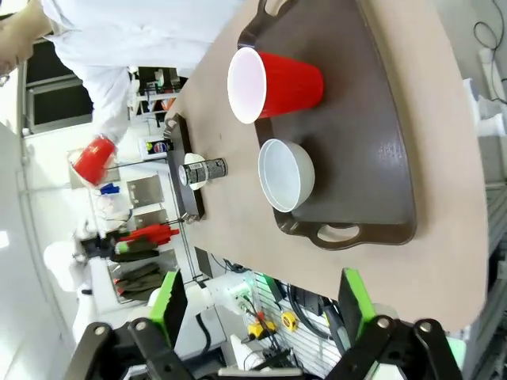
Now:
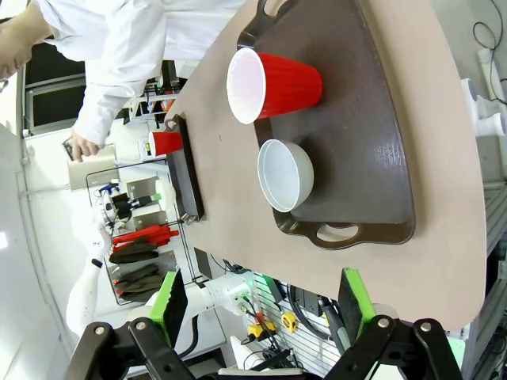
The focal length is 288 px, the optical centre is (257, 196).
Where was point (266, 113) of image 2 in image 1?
[267, 113]
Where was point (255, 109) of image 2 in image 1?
[256, 109]
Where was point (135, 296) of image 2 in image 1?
[136, 294]
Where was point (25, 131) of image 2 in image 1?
[25, 129]
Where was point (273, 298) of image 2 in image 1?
[273, 298]
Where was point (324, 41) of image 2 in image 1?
[325, 40]
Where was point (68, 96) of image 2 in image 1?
[68, 95]
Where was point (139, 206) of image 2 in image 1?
[140, 205]
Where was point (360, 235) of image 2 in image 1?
[361, 235]
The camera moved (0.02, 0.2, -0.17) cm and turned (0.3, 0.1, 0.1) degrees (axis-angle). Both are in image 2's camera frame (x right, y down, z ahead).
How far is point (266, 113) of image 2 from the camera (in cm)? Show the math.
Match in image 1: (267, 113)
Lens distortion: small
Corrected for the turn = (267, 113) rotated by (-0.3, -0.1, -0.1) degrees = (266, 115)
Shift in y = 115 − 113 = 2 px, too small to triangulate
Depth by eye ≈ 34.5 cm
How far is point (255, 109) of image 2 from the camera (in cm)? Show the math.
Match in image 1: (256, 109)
Lens distortion: small
Corrected for the turn = (256, 109) rotated by (-0.3, -0.1, -0.1) degrees = (255, 111)
Shift in y = 111 − 109 = 2 px, too small to triangulate
Depth by eye ≈ 35.7 cm
